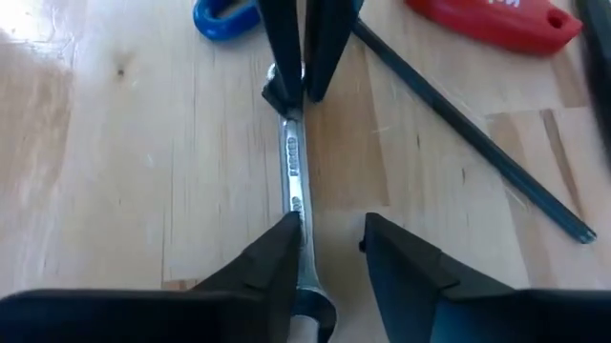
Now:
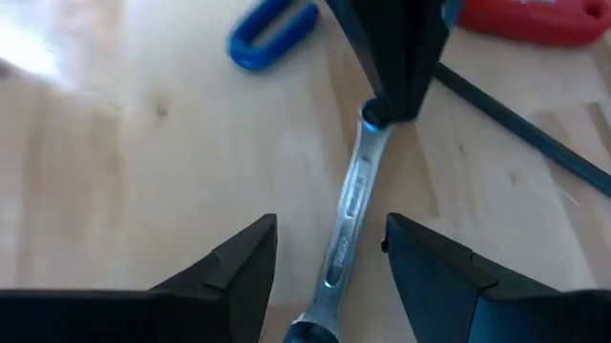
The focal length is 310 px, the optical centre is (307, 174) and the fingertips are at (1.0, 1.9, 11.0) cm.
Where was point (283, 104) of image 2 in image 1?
[243, 77]
